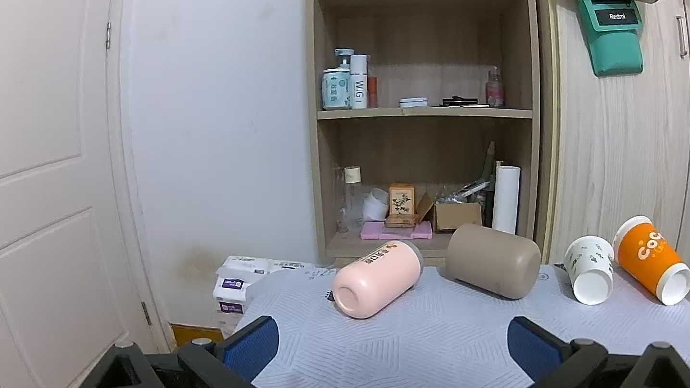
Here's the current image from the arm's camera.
straight-line distance the pink tumbler at (370, 282) to the pale blue-grey patterned cloth at (431, 354): 4 inches
the pink tumbler at (370, 282) width across: 2 inches
camera range to the pale blue-grey patterned cloth at (431, 354): 13 inches
